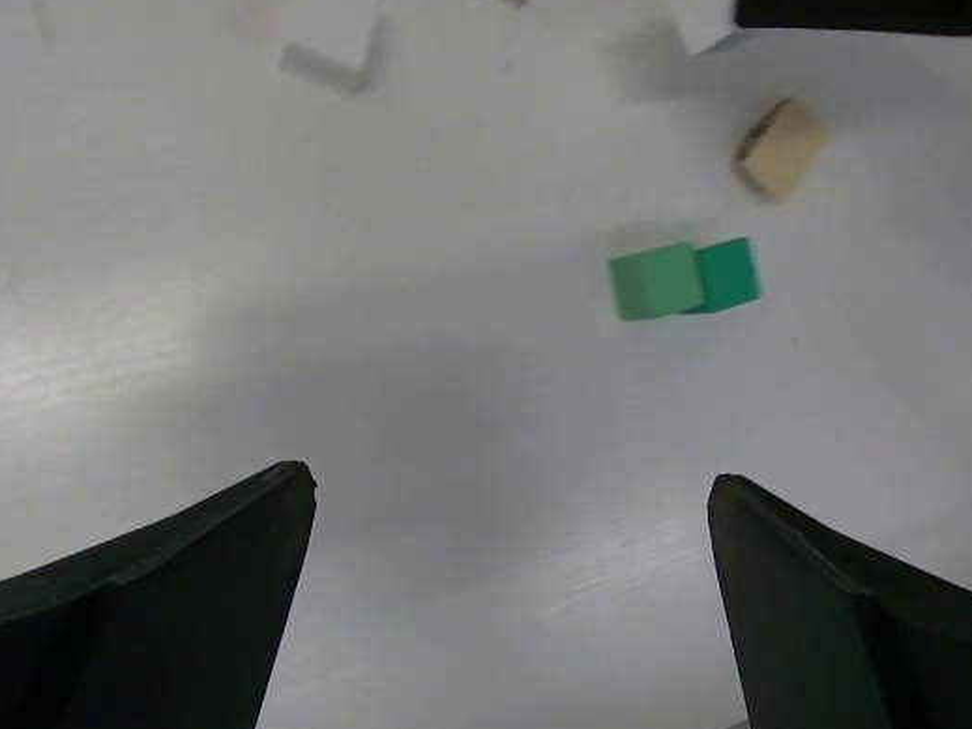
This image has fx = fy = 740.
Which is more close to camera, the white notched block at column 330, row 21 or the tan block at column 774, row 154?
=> the white notched block
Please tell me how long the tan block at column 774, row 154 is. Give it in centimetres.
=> ~4.7 centimeters
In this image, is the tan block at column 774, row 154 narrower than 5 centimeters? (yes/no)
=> yes
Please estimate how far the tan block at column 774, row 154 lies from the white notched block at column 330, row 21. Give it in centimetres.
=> ~21.1 centimeters
